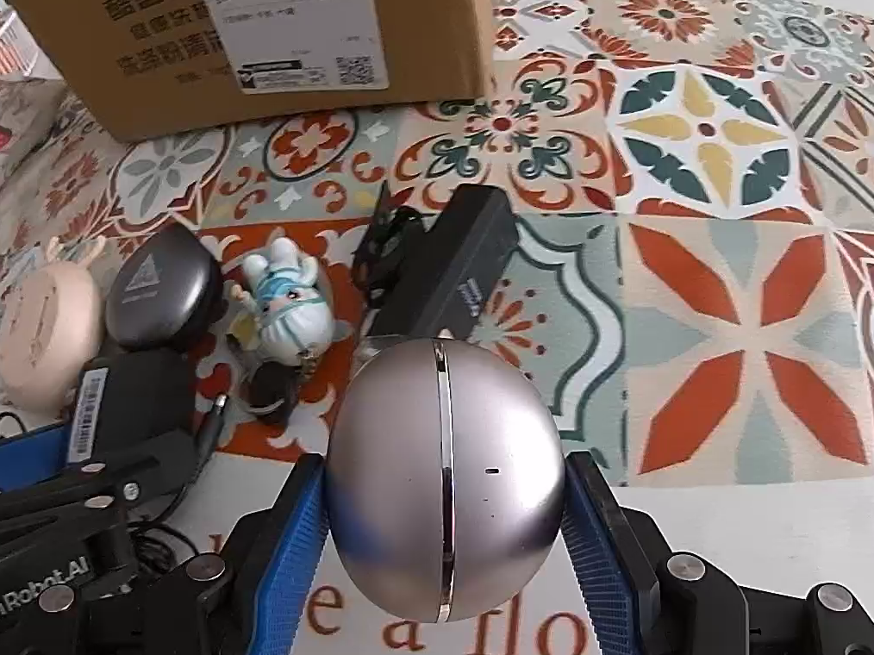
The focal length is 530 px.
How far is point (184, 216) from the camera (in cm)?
23.8
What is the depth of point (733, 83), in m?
0.214
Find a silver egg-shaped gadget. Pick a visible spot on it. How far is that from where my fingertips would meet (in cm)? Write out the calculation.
Where the fingertips would meet: pixel (448, 475), depth ≈ 12.9 cm
Silver egg-shaped gadget: pixel (443, 460), depth ≈ 9.8 cm
Forward = object depth − fingertip depth = 9.8 − 12.9 = -3.1 cm
Right of the fingertips ≈ -0.1 cm
Down from the fingertips ≈ -1.2 cm
Total distance = √(forward² + right² + down²) = √((-3.1)² + (-0.1)² + (-1.2)²) = 3.3 cm
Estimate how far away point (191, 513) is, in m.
0.171
